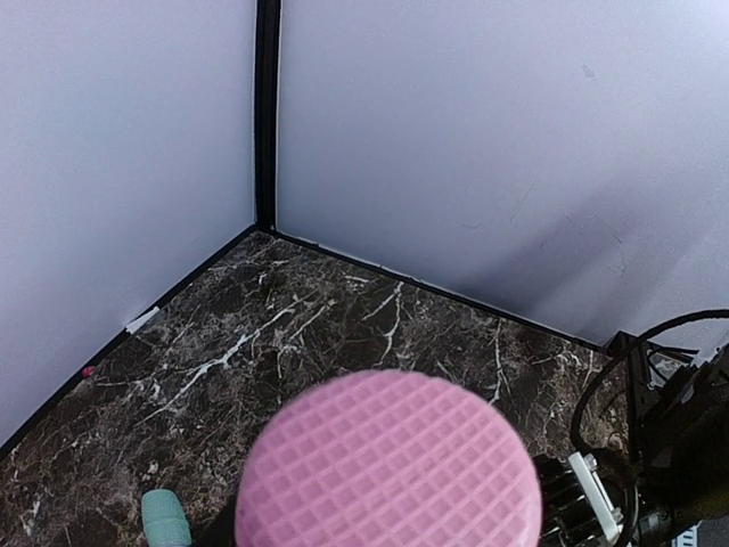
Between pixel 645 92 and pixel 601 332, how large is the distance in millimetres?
420

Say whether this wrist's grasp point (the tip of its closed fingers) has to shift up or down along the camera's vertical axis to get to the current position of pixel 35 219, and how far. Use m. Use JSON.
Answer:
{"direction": "up", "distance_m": 0.117}

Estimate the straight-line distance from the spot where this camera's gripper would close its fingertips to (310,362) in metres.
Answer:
0.413

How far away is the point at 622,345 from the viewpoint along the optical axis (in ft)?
1.869

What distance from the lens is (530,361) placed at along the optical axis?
528mm

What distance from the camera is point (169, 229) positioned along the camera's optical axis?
555 mm

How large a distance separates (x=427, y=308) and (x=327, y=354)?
184 mm

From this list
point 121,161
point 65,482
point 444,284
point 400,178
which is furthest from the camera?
point 444,284

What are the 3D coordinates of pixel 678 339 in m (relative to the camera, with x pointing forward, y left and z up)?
(0.543, -0.597, -0.117)

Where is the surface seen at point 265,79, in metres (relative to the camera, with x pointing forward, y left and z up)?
(0.604, 0.153, 0.337)

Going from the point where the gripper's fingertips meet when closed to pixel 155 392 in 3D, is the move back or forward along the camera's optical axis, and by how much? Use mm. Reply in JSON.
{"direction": "forward", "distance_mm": 335}

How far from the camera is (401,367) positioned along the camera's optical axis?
505 mm

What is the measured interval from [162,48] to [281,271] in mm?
392

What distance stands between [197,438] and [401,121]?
52.6 centimetres

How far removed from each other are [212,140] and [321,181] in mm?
216

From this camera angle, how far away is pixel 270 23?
0.541m

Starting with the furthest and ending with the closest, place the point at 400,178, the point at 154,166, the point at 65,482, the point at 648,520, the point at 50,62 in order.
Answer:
the point at 400,178 > the point at 154,166 > the point at 65,482 > the point at 50,62 > the point at 648,520

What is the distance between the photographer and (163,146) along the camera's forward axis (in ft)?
1.590

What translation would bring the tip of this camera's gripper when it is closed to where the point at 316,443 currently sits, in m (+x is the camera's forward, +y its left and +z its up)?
(-0.043, 0.008, 0.031)

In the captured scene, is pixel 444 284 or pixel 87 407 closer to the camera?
pixel 87 407

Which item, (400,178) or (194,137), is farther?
(400,178)

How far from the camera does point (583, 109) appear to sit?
0.446 meters

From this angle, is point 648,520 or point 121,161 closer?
point 648,520

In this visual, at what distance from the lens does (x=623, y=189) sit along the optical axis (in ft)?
1.559

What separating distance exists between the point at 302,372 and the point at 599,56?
0.579m

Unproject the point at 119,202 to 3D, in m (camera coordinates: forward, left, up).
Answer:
(0.445, 0.310, 0.096)

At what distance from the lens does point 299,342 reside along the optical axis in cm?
52.3
